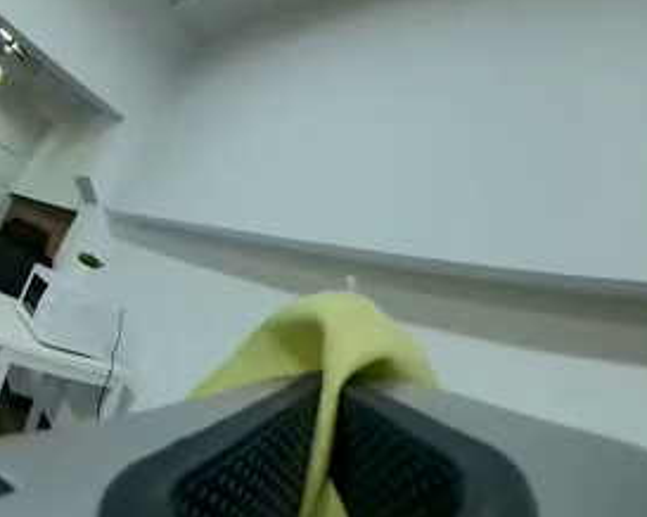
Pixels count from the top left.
Could you work out the distance between point column 240, row 240 and point column 612, row 55?
A: 3.07m
B: 1.51m
C: 0.75m
D: 6.22m
B
Say which is more distant from the camera: point column 551, row 69 or point column 186, row 46.
A: point column 186, row 46
B: point column 551, row 69
A
Which has the larger depth value, point column 612, row 55 or point column 240, row 240?
A: point column 612, row 55
B: point column 240, row 240
B
Depth to point column 169, row 333, please.
A: 1.55m
B: 2.48m
A
